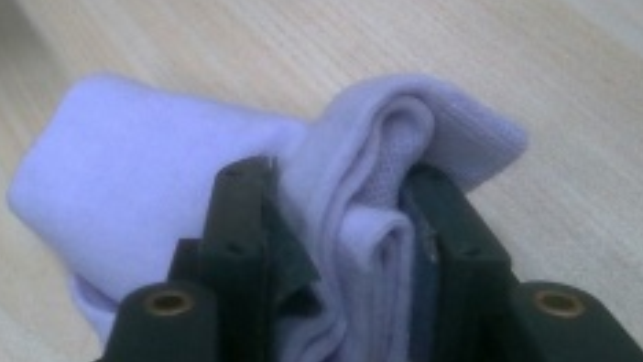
* **distance from camera to the spot at (x=223, y=256) (cm):** 6.7
* **closer: the spot at (x=487, y=141) or the spot at (x=603, y=28):** spot at (x=487, y=141)
* **farther of the pale lilac rolled sock at (x=144, y=182) and the spot at (x=311, y=97):** spot at (x=311, y=97)
* **range to the spot at (x=397, y=250) (cm):** 8.2
* **real distance the spot at (x=603, y=28) to the pale lilac rolled sock at (x=144, y=182) (cm):** 9.9
